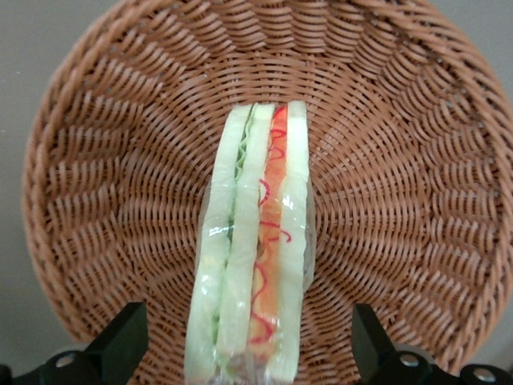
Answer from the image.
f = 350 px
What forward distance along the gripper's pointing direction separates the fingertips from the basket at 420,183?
7.9 centimetres forward.
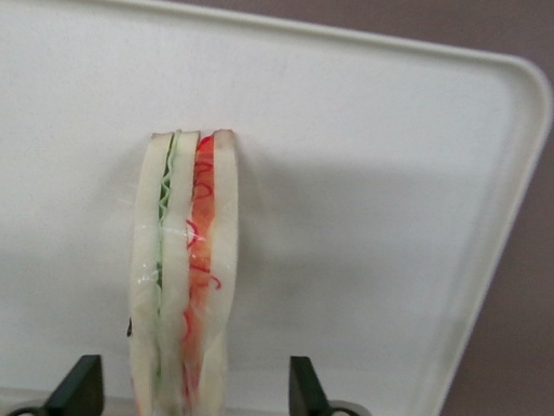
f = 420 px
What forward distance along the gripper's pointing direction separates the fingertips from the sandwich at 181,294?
2.2 centimetres forward.
